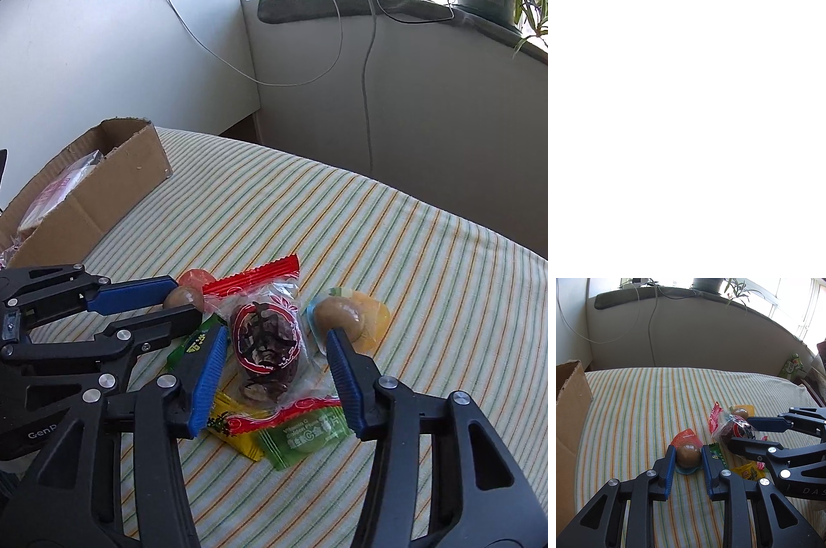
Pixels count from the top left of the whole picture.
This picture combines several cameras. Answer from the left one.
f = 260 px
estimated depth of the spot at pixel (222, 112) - 511mm
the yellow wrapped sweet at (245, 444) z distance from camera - 109mm
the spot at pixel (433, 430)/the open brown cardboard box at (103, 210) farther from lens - the open brown cardboard box at (103, 210)
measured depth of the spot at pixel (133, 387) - 133mm
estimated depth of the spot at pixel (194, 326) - 142mm
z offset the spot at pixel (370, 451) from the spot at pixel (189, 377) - 22mm
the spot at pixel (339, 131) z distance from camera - 510mm
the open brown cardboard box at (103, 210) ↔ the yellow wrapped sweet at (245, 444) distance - 213mm
